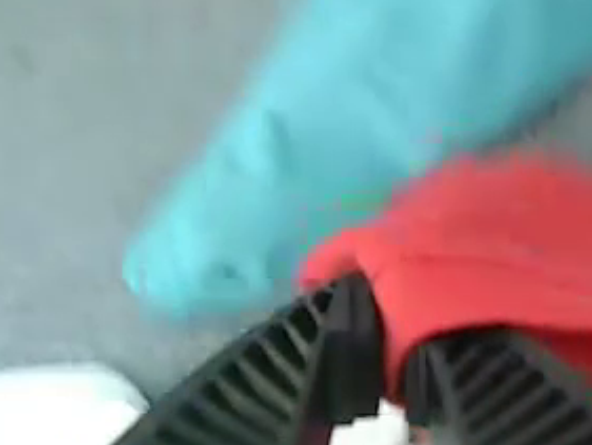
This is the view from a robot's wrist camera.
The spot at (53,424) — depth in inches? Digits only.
14.2
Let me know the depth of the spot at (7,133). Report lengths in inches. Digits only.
19.2
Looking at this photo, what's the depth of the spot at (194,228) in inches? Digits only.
14.6
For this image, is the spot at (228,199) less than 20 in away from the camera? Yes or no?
Yes
